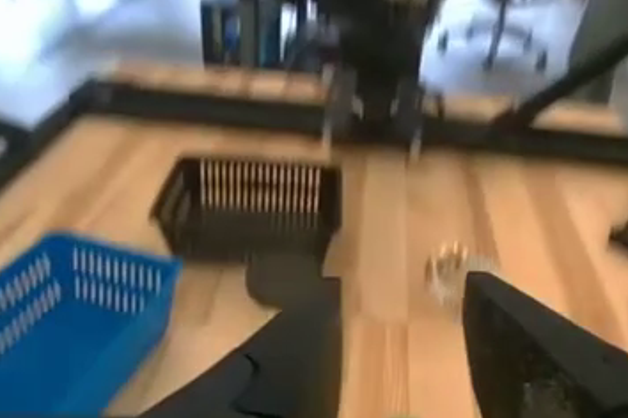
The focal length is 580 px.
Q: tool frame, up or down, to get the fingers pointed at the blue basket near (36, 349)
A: down
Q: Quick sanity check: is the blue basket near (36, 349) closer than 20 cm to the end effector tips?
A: no
